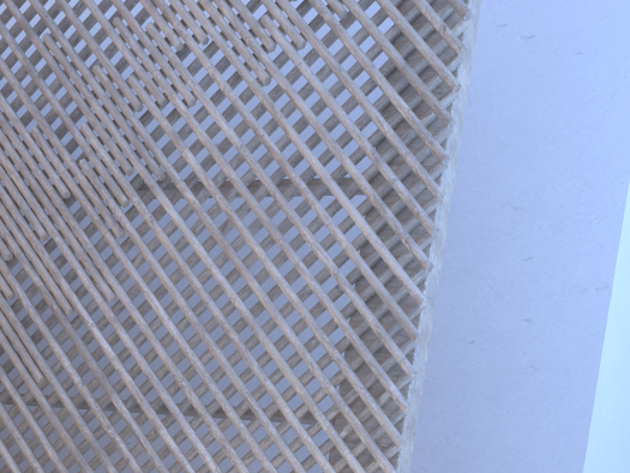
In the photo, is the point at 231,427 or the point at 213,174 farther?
the point at 213,174

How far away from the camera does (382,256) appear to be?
11.3 ft

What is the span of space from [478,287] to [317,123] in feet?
3.59

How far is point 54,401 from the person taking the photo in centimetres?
380

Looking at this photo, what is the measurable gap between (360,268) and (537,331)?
108 cm

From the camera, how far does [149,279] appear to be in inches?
151

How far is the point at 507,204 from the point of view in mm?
4500

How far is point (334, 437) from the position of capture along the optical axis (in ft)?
10.7

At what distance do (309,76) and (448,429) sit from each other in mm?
1398

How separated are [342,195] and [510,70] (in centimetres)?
146

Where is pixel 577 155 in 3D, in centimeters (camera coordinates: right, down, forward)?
(105, -29, 444)

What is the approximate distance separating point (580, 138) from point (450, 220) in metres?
0.58

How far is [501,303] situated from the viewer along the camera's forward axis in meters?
4.33

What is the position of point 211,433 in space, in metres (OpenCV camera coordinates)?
(-0.36, 0.63, 3.49)

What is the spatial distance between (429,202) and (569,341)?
39.3 inches

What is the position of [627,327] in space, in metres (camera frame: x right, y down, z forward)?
(1.31, 0.34, 4.38)

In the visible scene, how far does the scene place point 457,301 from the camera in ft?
14.5

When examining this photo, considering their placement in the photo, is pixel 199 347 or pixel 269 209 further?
pixel 199 347

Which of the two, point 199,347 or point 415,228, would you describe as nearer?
point 415,228

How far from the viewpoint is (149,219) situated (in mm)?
3841

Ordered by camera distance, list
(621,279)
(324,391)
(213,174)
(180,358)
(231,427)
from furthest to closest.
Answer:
(213,174)
(231,427)
(621,279)
(180,358)
(324,391)

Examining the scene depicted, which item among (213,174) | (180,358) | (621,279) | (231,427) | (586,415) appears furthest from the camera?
(213,174)

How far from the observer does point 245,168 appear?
5.25 m
